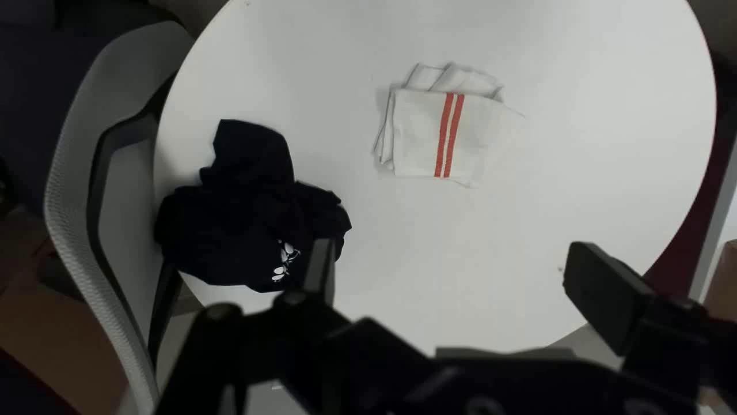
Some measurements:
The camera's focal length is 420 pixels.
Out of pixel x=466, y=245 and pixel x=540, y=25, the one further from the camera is pixel x=466, y=245.
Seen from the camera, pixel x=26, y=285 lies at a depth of 46.8 in.
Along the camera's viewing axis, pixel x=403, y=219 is 28.4 in out.
